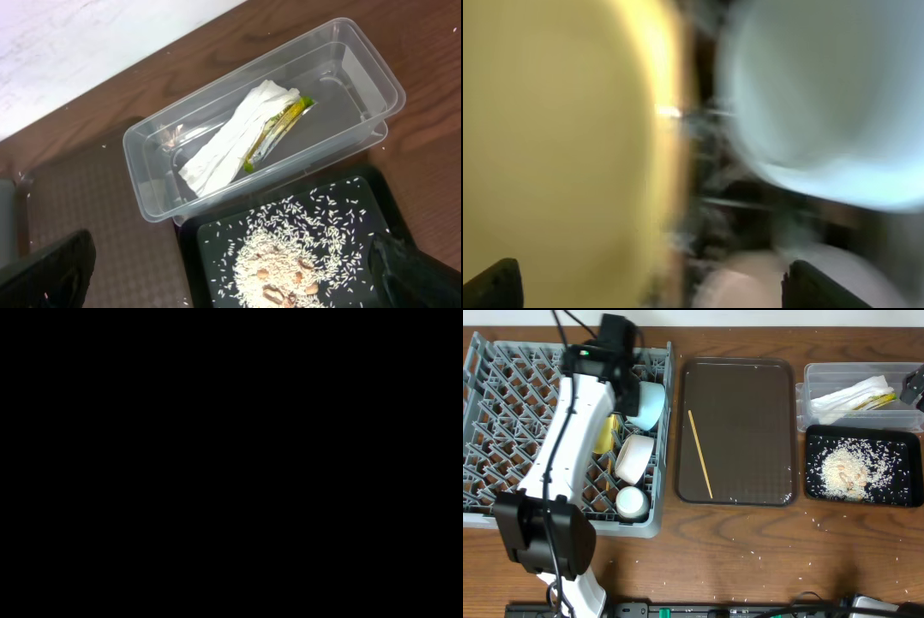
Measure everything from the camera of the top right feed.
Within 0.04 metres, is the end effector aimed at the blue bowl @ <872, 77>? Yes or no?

no

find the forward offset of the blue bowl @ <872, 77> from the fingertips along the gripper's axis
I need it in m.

Something like 0.06 metres.

